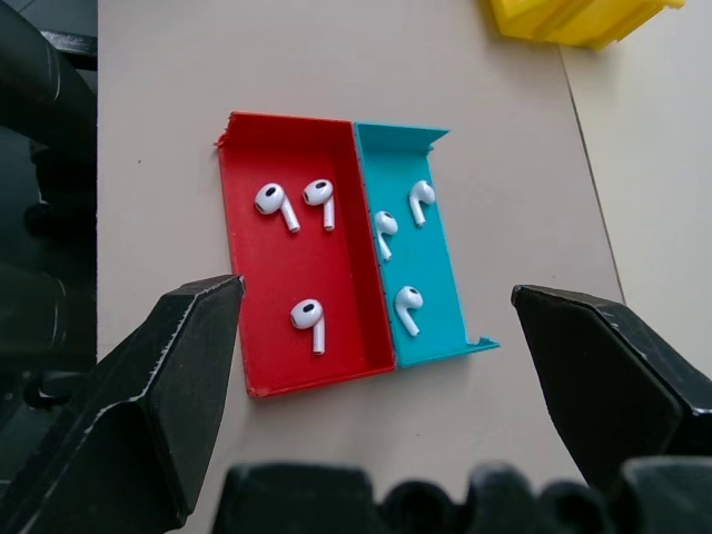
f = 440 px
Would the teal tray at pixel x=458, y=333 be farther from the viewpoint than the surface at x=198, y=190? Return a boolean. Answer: True
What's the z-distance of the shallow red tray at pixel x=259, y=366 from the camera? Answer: The shallow red tray at pixel x=259, y=366 lies at roughly 22.3 centimetres from the camera.
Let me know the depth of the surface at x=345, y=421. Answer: The distance from the camera to the surface at x=345, y=421 is 23.5 centimetres.
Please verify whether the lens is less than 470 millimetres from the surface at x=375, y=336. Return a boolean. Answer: True
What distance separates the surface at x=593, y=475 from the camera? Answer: The estimated depth of the surface at x=593, y=475 from the camera is 7.6 centimetres.
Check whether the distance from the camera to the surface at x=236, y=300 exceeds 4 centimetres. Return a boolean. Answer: True
